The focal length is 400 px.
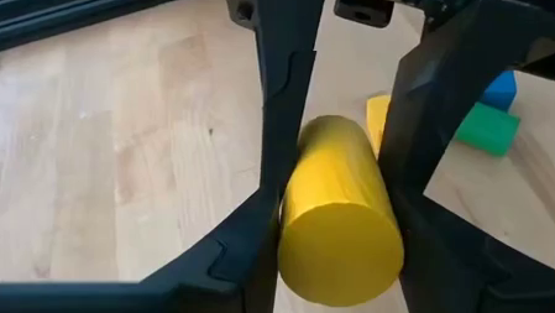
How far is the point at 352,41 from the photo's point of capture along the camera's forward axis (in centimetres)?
35.5

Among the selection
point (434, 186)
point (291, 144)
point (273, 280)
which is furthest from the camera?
point (434, 186)

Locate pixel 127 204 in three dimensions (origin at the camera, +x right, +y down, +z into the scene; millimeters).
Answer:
(-110, 35, 303)

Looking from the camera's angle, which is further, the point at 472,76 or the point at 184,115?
the point at 184,115

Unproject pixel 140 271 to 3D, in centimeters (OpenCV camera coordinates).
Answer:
(-9.1, 7.6, 27.3)

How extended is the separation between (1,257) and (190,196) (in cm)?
14.0

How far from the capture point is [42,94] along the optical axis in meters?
0.38

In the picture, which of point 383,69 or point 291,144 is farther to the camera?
point 383,69

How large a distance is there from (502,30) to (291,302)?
0.20 meters

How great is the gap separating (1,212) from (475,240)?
1.146 ft

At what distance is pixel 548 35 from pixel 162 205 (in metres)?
0.26

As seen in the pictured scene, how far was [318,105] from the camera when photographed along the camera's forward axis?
12.72 inches

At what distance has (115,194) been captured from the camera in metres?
0.31

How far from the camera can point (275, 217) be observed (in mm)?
86

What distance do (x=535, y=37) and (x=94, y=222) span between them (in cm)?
29.3

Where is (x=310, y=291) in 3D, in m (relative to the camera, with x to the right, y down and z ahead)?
(0.008, 0.031, 0.092)

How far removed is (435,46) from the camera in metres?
0.12

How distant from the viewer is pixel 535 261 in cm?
6.4

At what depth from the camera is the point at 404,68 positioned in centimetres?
14.1

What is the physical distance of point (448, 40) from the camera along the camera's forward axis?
0.11 m

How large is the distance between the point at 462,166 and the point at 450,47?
0.19 meters

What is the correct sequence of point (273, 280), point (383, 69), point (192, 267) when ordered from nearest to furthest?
point (192, 267)
point (273, 280)
point (383, 69)

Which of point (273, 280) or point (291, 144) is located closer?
point (273, 280)
